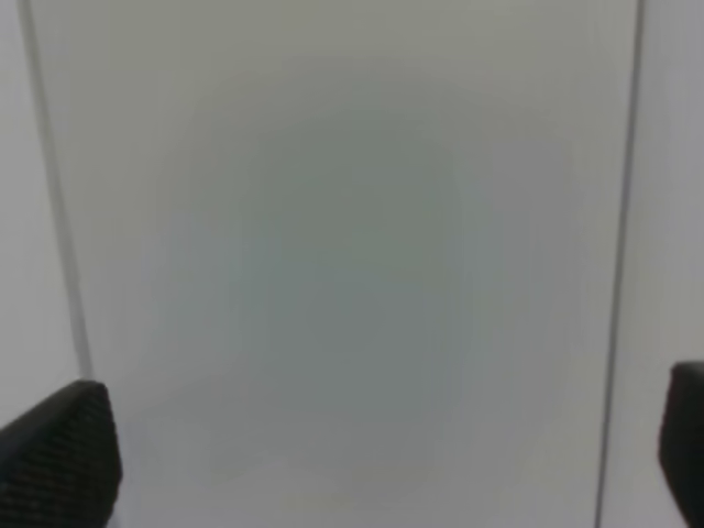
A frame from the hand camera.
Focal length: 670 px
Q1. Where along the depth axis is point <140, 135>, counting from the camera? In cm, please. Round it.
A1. about 42 cm

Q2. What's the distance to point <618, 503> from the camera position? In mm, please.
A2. about 496 mm

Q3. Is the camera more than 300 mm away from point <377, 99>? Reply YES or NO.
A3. YES

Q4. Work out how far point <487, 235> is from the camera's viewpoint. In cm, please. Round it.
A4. about 45 cm

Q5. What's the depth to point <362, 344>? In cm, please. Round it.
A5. about 47 cm

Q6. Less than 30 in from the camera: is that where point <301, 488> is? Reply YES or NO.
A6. YES

